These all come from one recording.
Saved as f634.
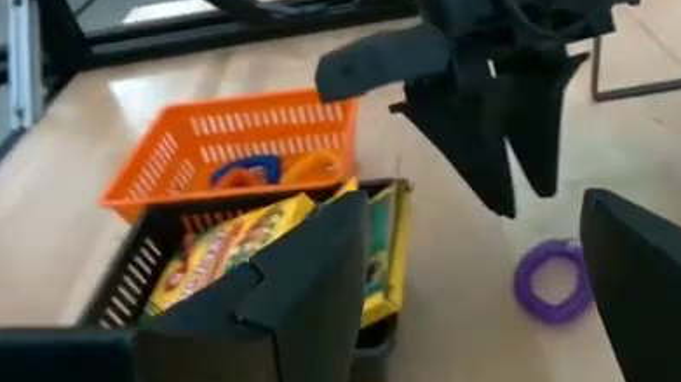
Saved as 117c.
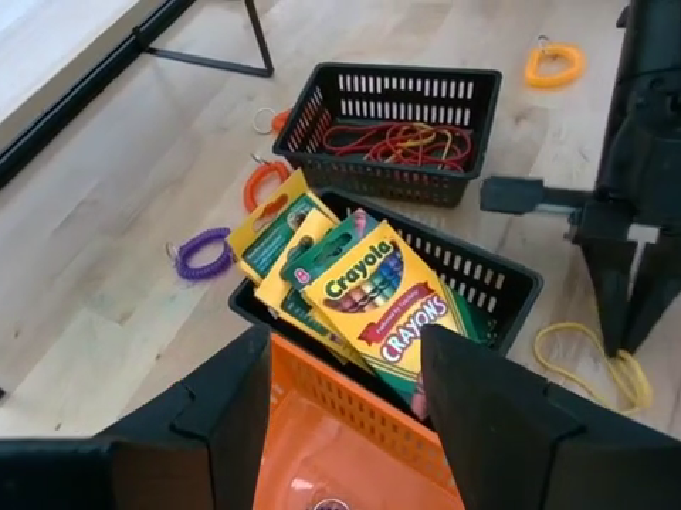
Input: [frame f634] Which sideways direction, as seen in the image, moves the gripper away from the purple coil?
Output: Left.
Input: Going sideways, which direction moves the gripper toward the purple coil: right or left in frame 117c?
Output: Left.
